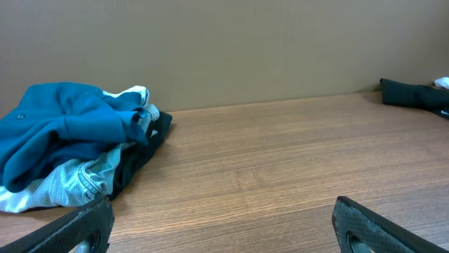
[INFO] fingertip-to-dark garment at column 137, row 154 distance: 0.345 m
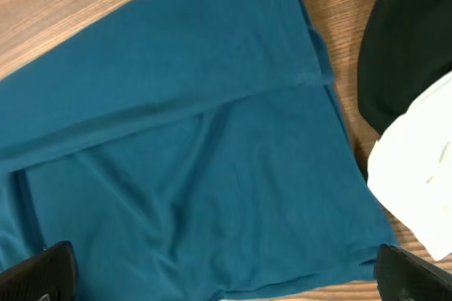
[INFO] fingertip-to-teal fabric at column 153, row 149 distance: 0.276 m
